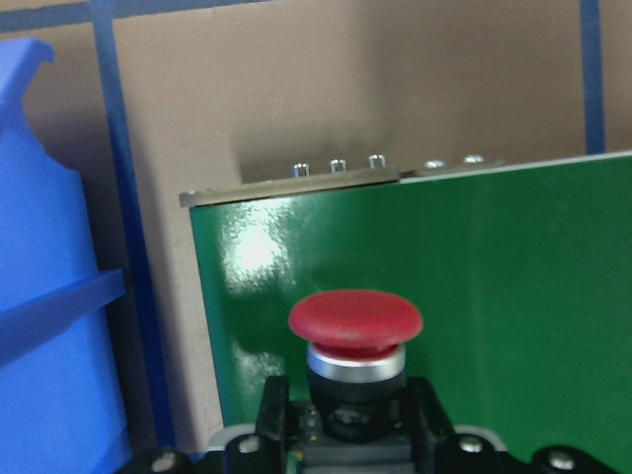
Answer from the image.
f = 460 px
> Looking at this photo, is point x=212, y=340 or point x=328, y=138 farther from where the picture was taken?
point x=328, y=138
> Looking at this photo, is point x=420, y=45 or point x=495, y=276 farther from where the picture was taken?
point x=420, y=45
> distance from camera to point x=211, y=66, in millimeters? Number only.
227
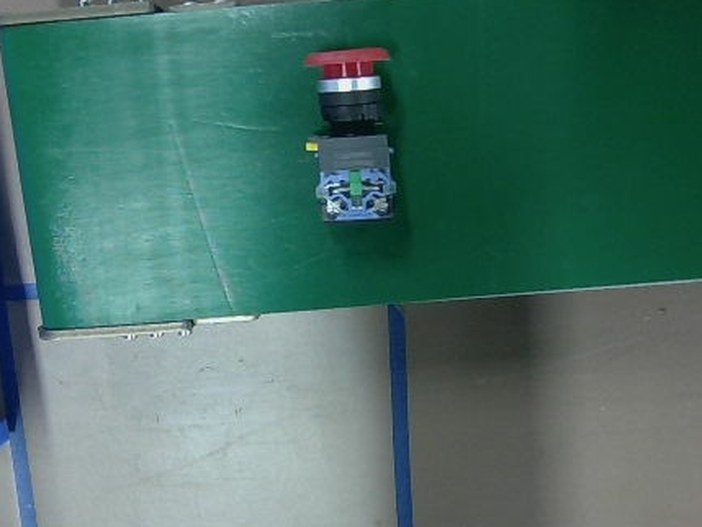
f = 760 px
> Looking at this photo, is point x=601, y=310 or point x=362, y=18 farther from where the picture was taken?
point x=601, y=310
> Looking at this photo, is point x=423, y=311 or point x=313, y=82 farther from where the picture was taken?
point x=423, y=311
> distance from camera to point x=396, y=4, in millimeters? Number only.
365
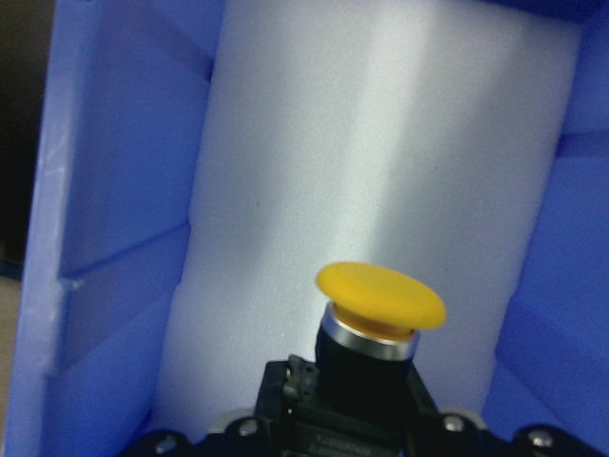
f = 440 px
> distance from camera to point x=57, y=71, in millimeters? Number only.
116
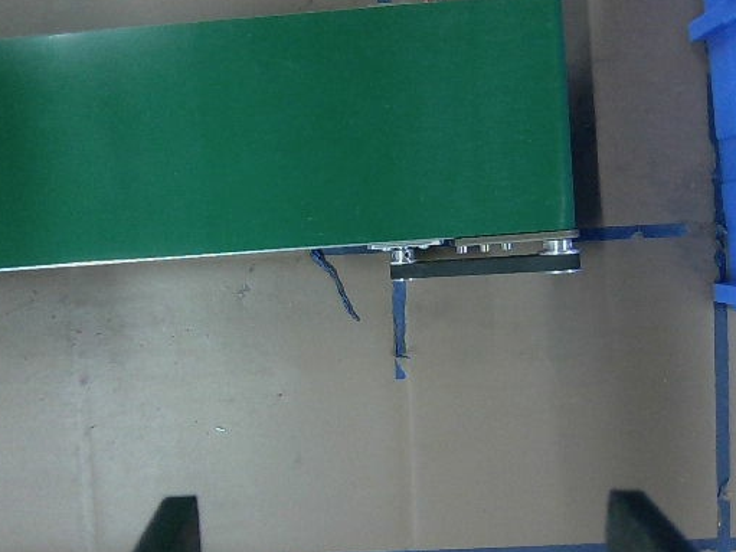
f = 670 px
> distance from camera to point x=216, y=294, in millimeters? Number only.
504
